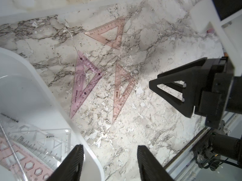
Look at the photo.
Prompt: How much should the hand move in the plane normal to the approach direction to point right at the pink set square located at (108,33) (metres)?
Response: Left: 0.003 metres; up: 0.095 metres

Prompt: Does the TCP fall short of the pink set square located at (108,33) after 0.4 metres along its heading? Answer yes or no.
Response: No

